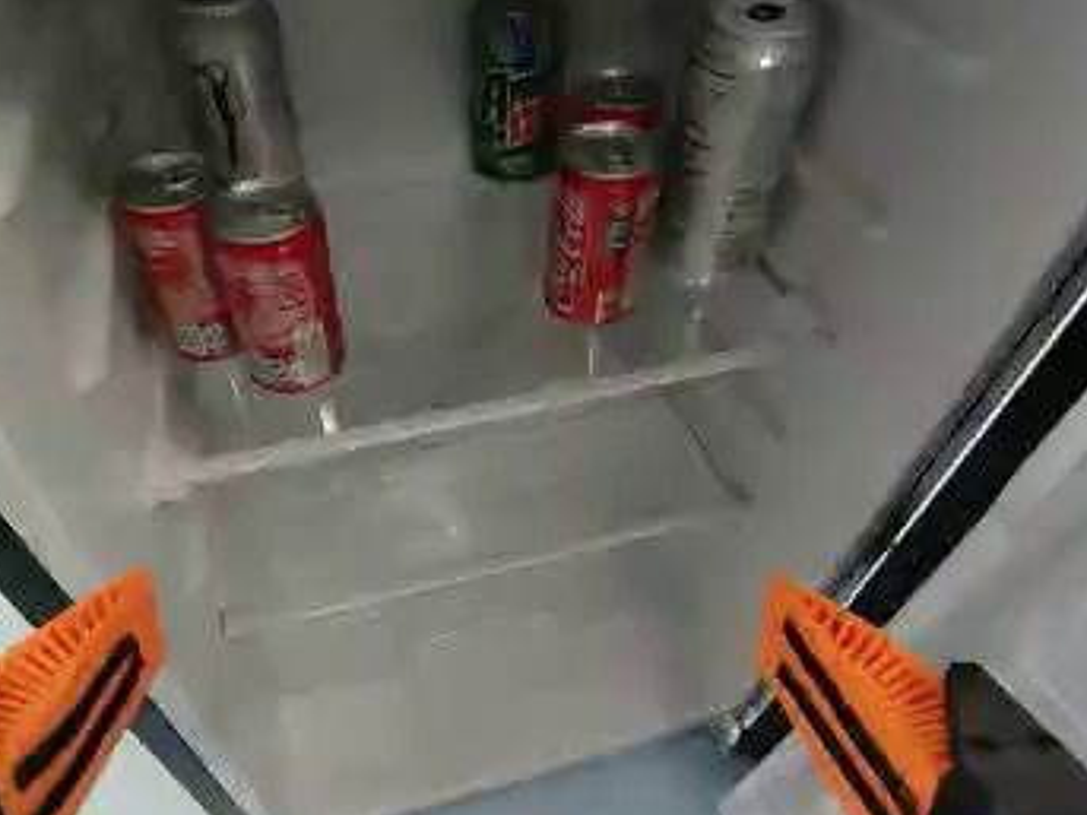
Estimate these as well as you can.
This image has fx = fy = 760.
Q1. Width of the red can @ [603, 207] please. (Unit: centimeters) Tell me briefly.
A1. The red can @ [603, 207]: about 5.4 centimetres.

Q2. If you measured the red can @ [603, 207] with a tape, what would you get along its longest side, in centimeters? Tell me briefly.
A2. It measures roughly 11.0 centimetres.

Q3. what depth is the fridge at
(Unit: centimeters) Tell me briefly.
A3. The fridge sits about 36.2 centimetres away.

Q4. The red can @ [603, 207] is how far from the camera, in centimeters? Tell me briefly.
A4. About 40.7 centimetres.

